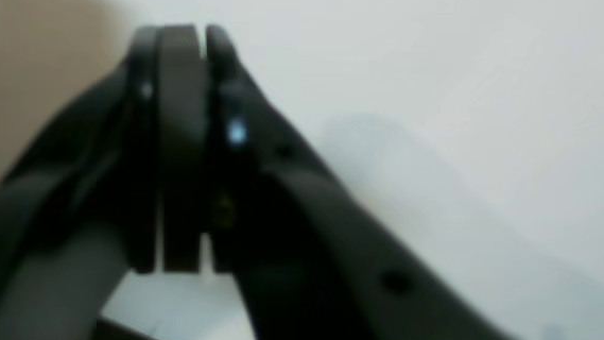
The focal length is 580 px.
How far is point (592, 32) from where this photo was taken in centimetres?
15.4

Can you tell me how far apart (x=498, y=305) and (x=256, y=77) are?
93 mm

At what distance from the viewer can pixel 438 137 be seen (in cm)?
17.1

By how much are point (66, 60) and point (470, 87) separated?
0.146 m

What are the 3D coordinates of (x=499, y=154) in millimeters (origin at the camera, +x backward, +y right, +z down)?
(-167, 50, -5)

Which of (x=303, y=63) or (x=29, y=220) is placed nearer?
(x=29, y=220)

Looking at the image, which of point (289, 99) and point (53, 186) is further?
point (289, 99)

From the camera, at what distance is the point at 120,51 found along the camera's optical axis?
0.202 meters

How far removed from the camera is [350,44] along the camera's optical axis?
0.174m

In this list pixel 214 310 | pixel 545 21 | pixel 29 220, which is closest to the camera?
pixel 29 220

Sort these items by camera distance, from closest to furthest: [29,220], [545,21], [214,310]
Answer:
[29,220], [545,21], [214,310]

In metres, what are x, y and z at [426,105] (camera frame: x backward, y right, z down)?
(-0.171, 0.033, -0.019)

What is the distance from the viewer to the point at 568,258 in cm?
16.7

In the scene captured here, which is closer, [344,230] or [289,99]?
[344,230]

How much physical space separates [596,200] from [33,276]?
0.459ft

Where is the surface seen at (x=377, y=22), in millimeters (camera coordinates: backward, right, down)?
(-170, 21, -43)

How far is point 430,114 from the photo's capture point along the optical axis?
171 mm

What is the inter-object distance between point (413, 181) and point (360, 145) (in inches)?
0.70

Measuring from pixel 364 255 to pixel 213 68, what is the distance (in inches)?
1.88

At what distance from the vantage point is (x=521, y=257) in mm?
170

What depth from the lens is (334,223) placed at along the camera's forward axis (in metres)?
0.074

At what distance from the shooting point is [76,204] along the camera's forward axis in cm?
7.6
